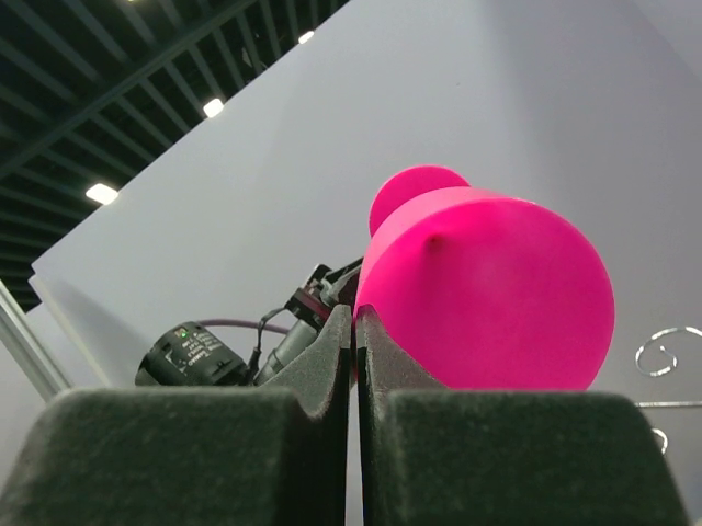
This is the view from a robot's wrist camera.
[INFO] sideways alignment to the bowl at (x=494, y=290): right: 50 millimeters
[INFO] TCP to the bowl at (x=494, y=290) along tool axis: 9 millimeters
